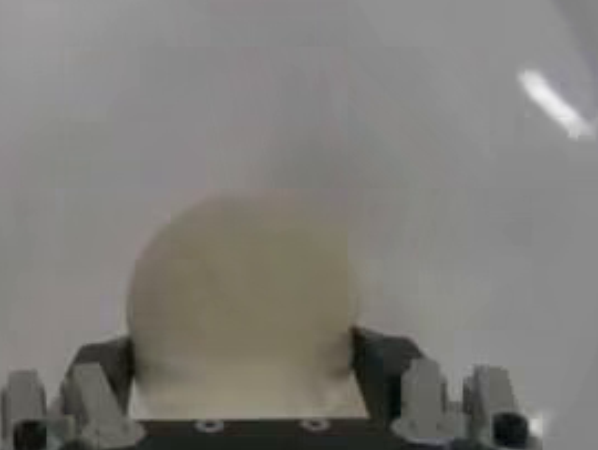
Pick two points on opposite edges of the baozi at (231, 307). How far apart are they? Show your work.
Actual size ≈ 7.1 cm
Edge pixels: (126, 312), (356, 303)
Apparent size = √((356 − 126)² + (312 − 303)²) = 230 px
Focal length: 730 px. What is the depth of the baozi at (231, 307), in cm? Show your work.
Depth = focal length × actual size / apparent size = 730 × 7.1 / 230 = 22.5 cm
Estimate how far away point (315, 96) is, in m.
0.314
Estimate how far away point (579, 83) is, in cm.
32.1
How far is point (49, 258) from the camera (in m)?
0.289
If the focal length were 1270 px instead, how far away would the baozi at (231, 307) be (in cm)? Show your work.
Depth = focal length × actual size / apparent size = 1270 × 7.1 / 230 = 39.2 cm
